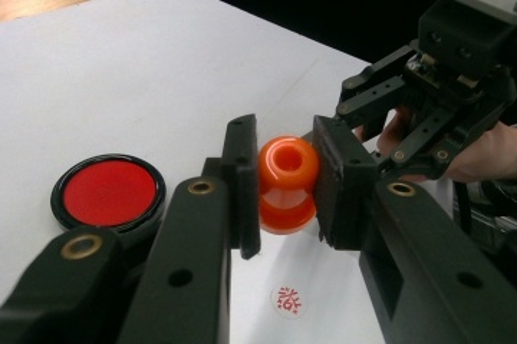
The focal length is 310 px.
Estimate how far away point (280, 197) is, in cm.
9.7
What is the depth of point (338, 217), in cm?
8.2
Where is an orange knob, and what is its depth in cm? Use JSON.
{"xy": [289, 165], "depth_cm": 9.9}
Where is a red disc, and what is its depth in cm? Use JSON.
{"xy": [109, 191], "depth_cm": 20.4}
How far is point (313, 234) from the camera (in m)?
0.23
